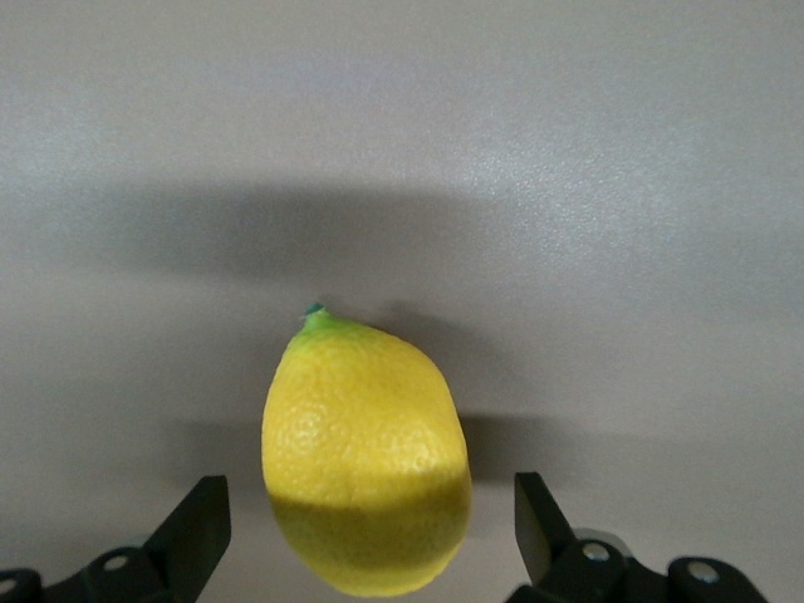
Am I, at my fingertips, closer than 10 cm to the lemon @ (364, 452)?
yes

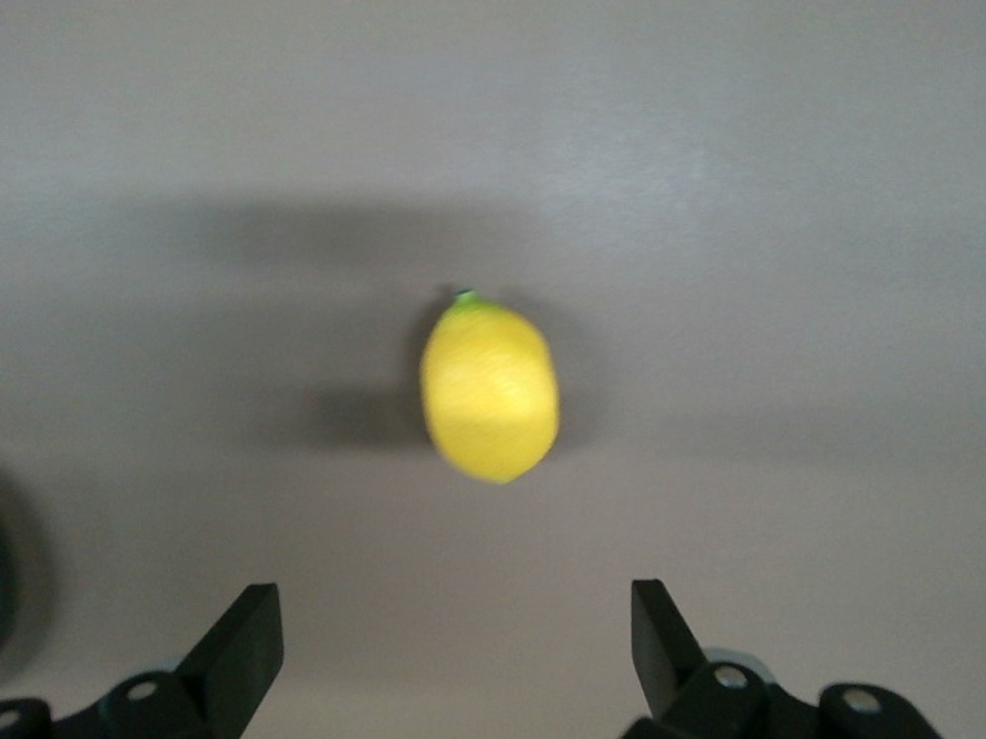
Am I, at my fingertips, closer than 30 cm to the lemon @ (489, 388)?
yes

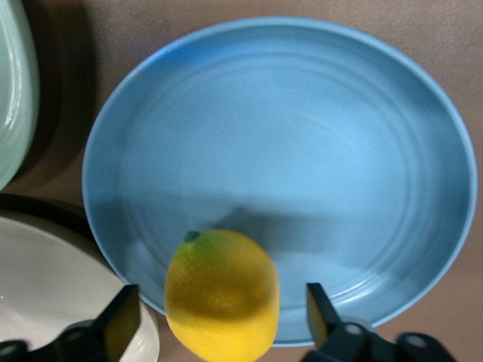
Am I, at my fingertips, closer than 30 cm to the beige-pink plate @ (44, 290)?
yes

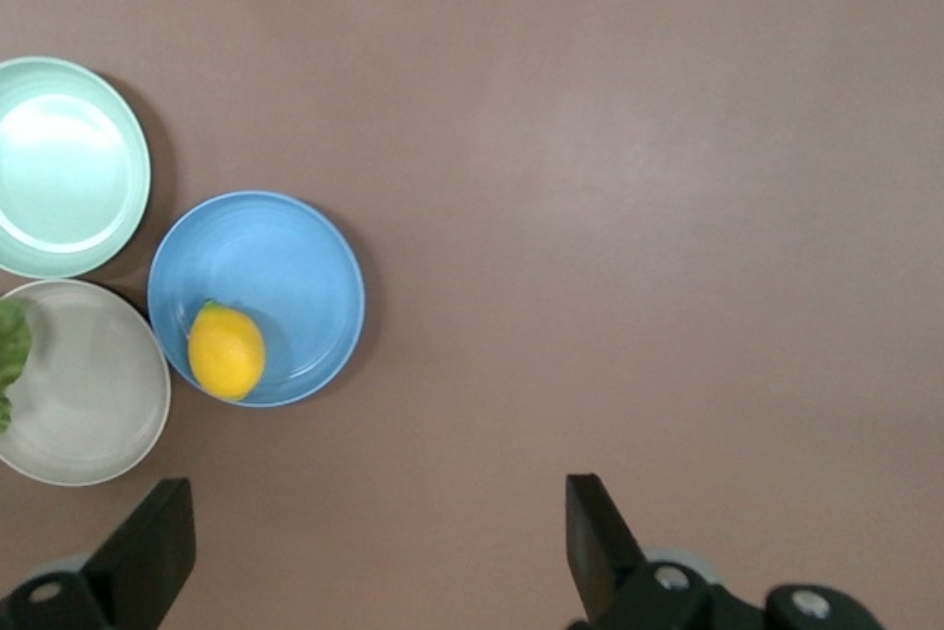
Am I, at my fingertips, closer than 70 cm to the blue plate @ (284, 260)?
yes

